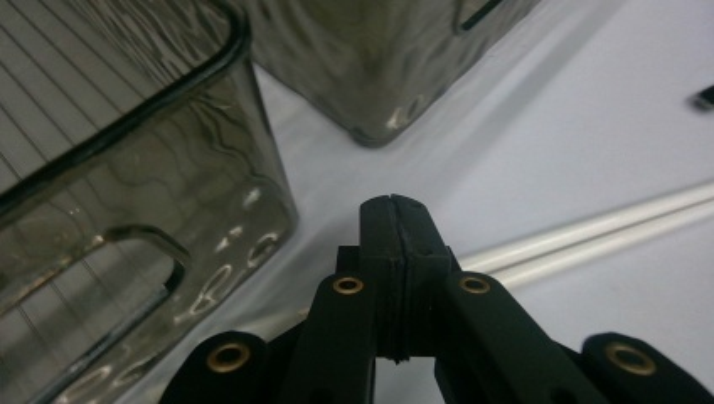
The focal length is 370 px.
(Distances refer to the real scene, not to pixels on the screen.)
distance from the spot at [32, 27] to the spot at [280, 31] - 13.2cm.
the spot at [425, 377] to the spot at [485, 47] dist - 13.1cm.
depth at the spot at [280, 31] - 12.3cm.
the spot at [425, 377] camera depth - 10.6cm.
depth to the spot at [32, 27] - 16.6cm.
